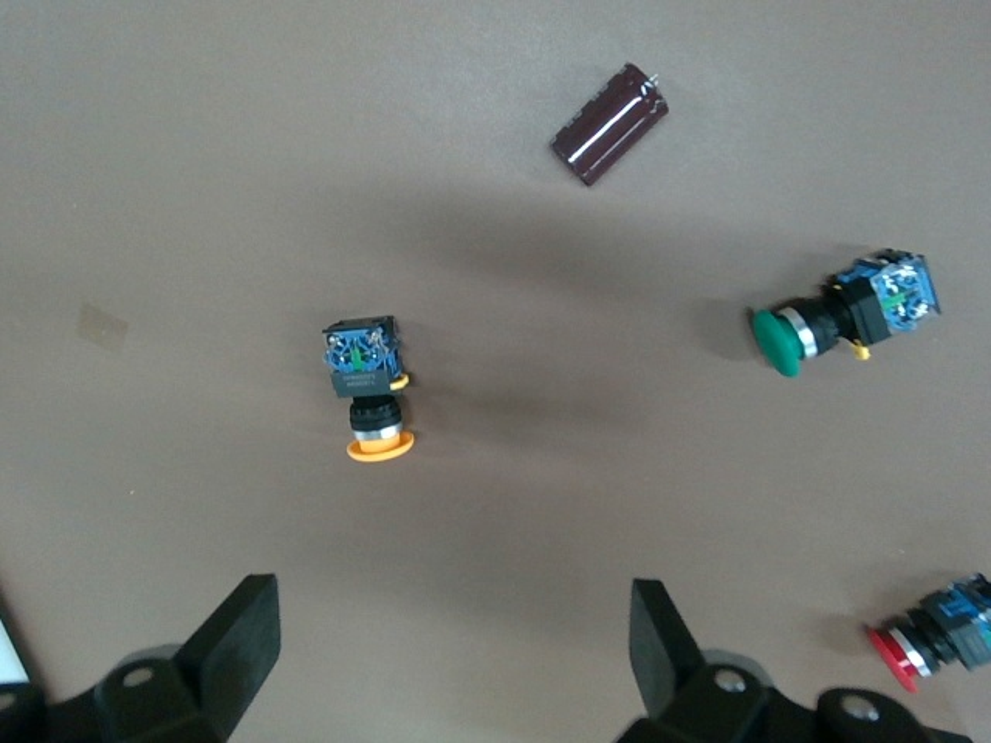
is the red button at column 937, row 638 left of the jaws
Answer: No.
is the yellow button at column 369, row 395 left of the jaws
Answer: Yes.
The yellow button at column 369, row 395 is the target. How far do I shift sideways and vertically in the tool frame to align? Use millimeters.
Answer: You'd move 60 mm left and 28 mm up.
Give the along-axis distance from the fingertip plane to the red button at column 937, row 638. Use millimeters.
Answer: Around 182 mm forward.
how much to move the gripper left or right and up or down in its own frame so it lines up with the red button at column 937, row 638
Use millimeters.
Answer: Move 280 mm right and 124 mm down.
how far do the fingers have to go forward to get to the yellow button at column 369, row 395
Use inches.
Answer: About 7 in, forward only.
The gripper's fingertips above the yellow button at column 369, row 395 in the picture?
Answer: No.
